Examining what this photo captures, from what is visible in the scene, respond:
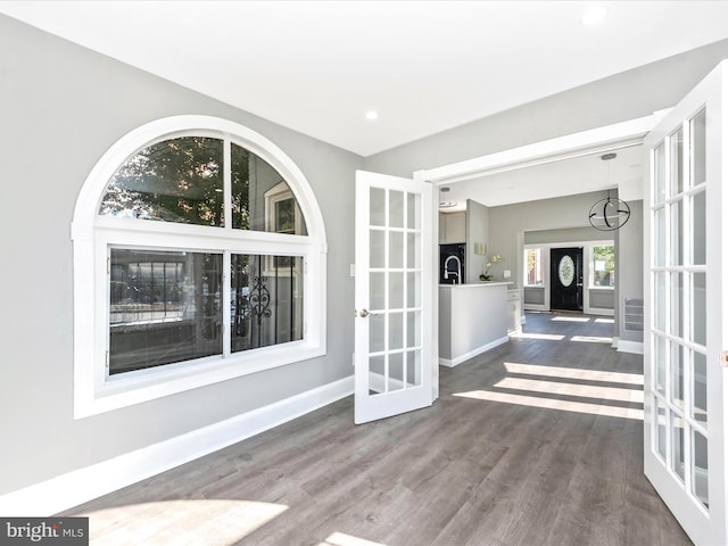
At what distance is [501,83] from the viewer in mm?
2334

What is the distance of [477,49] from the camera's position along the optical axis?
198 centimetres

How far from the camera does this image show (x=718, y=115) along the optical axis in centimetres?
140

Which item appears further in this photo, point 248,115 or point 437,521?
point 248,115

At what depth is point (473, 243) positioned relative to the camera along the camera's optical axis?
7.23 meters

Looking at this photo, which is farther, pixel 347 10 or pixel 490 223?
pixel 490 223

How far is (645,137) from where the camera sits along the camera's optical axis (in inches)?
82.9

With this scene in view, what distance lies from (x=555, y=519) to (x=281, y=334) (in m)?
2.36

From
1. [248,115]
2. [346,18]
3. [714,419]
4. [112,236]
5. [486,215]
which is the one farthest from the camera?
[486,215]

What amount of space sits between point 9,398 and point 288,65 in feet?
7.85

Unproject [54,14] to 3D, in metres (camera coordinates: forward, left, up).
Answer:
(1.71, 1.57, 1.31)

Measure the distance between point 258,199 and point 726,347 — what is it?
9.67 feet

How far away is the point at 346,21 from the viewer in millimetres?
1755

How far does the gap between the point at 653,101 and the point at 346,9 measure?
1933 millimetres

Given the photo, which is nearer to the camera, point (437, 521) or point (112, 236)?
point (437, 521)

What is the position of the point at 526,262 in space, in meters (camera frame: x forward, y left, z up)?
(11.24, -5.39, 0.36)

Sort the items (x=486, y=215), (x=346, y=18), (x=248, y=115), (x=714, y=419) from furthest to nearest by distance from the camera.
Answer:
(x=486, y=215) → (x=248, y=115) → (x=346, y=18) → (x=714, y=419)

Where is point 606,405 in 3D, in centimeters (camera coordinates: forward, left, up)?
(326, -234, -128)

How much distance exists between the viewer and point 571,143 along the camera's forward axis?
2.37 m

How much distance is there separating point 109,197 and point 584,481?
11.3ft

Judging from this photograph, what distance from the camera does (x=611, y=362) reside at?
15.8 ft

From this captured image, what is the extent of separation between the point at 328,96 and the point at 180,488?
9.10 ft

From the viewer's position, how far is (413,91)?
8.03ft
